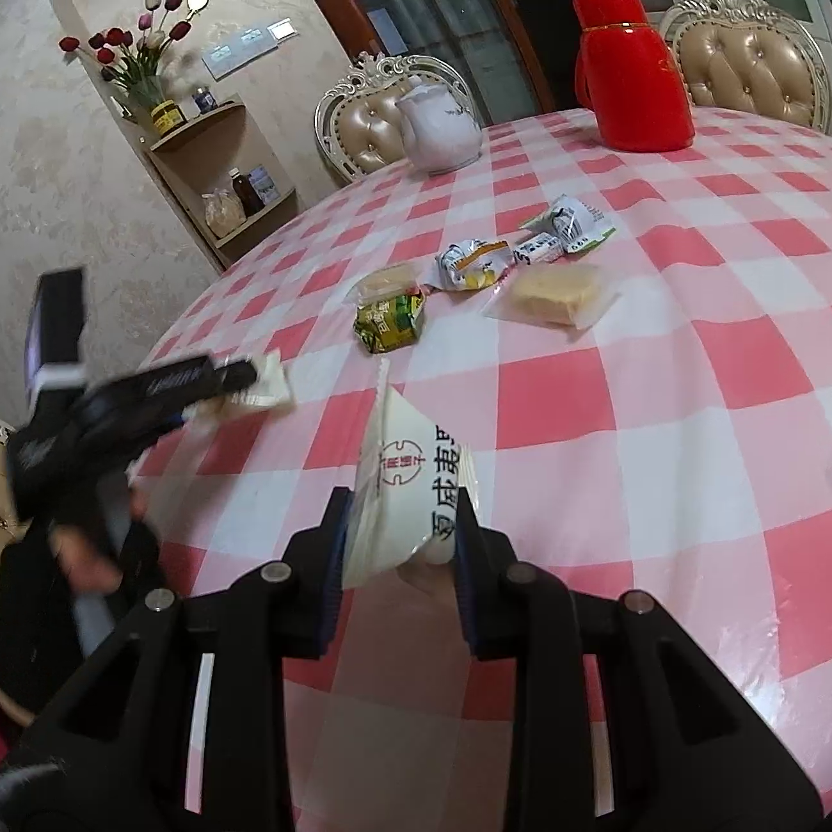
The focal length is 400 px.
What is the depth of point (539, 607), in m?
0.065
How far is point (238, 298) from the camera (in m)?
0.525
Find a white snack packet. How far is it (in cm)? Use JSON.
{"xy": [411, 472], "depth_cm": 11.4}
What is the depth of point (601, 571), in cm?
11.4
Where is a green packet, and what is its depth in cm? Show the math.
Location: (386, 324)
Edges: (355, 332), (422, 314)
Size in pixels = √((422 − 355)² + (332 − 314)²) = 69 px
Real size ≈ 4.6 cm
Depth = focal length × real size / size in pixels = 400 × 4.6 / 69 = 26.7 cm
